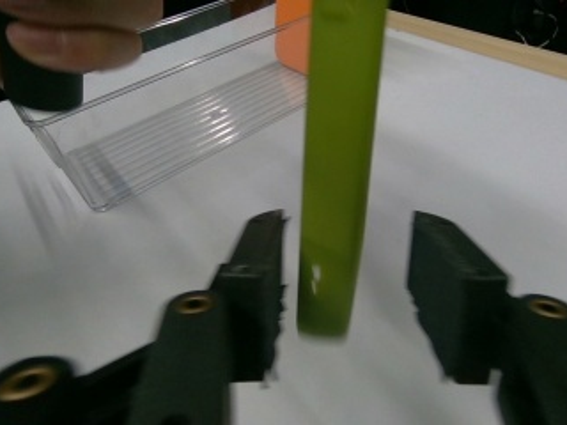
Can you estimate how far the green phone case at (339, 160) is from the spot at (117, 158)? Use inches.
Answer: 11.2
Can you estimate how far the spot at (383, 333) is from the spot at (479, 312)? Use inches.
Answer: 4.8
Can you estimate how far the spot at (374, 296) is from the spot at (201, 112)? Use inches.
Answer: 9.3
